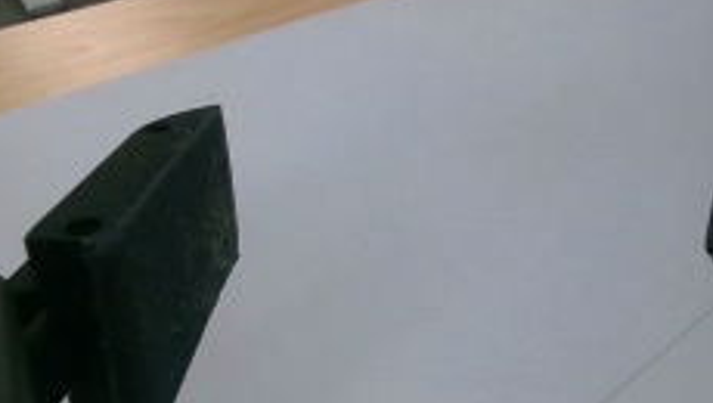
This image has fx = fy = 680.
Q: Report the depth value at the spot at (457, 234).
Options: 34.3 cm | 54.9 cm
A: 34.3 cm
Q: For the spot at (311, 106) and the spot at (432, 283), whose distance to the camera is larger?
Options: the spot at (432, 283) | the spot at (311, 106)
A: the spot at (311, 106)
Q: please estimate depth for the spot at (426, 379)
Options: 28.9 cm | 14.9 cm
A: 28.9 cm
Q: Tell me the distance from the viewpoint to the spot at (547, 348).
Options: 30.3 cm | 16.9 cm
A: 30.3 cm
